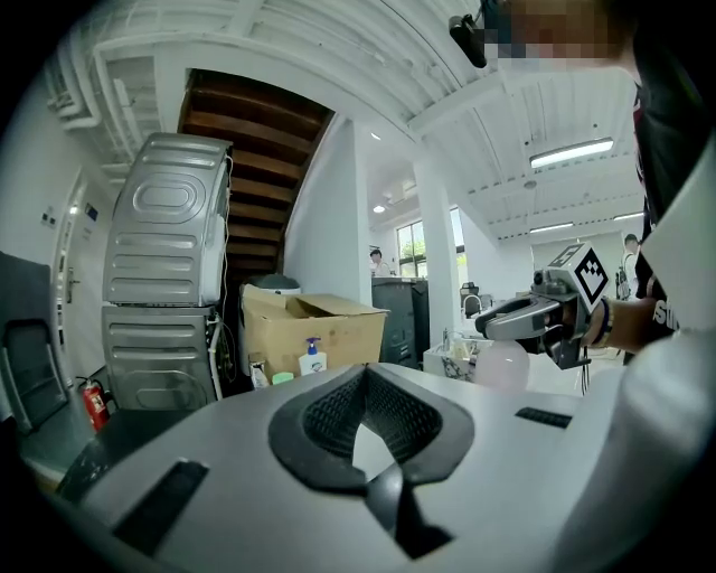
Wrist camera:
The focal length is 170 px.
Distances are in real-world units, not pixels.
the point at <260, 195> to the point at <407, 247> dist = 14.8 feet
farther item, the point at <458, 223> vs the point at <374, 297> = the point at <458, 223>
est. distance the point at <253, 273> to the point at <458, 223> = 18.1 feet
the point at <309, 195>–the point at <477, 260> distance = 16.7 feet
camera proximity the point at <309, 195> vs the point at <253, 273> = the point at <309, 195>
